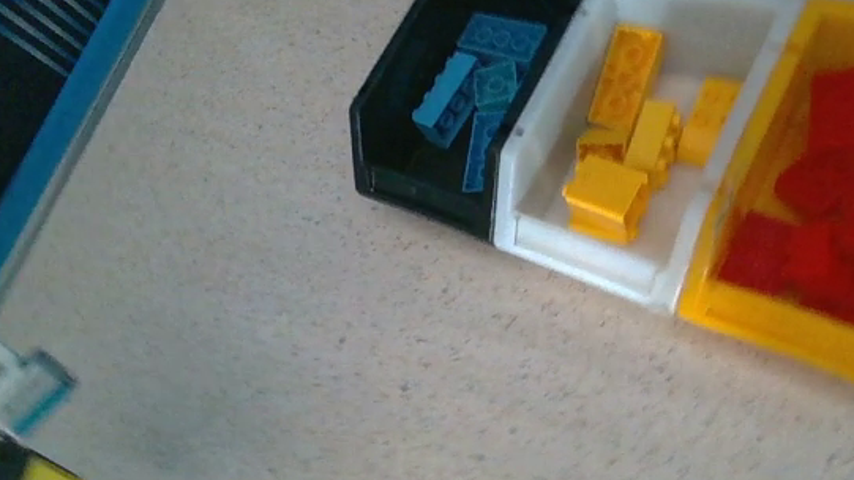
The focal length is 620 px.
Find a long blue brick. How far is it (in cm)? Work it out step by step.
Position in the image: (490, 35)
Edge pixels: (498, 57), (505, 18)
Apparent size = √((505 − 498)² + (57 − 18)²) = 40 px
Actual size ≈ 3.0 cm
Distance from the camera = focal length × actual size / apparent size = 620 × 3.0 / 40 = 46.5 cm
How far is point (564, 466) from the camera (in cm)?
37.1
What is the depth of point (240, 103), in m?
0.581
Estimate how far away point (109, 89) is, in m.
0.720
